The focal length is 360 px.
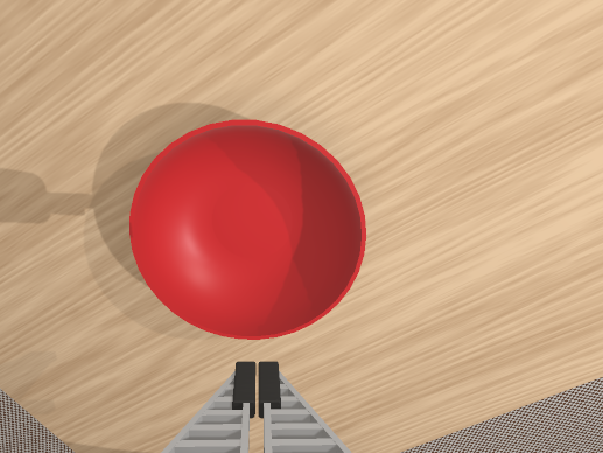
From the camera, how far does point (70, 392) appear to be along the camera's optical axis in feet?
1.074

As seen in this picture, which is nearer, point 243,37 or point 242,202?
point 243,37

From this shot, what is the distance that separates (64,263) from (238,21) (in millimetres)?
225

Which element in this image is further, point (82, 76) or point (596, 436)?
point (596, 436)

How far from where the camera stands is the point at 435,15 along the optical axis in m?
0.237

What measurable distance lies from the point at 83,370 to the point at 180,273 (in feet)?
0.524

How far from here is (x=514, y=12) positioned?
0.240 metres

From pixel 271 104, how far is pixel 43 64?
0.496 feet

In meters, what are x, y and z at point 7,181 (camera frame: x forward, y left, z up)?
(0.255, 0.218, 0.033)

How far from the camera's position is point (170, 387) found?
33.0 cm

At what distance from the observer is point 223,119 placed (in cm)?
25.0

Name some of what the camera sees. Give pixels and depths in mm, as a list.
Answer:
- bowl [247, 229]: 275 mm

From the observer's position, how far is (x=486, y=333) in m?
0.325

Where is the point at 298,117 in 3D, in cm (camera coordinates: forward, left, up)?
(25.3, 0.3, 7.4)

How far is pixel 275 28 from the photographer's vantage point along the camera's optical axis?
0.234 meters

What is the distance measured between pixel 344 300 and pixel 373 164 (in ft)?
0.377

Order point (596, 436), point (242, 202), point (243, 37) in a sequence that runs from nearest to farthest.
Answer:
point (243, 37)
point (242, 202)
point (596, 436)

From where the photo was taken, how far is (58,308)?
0.967 ft
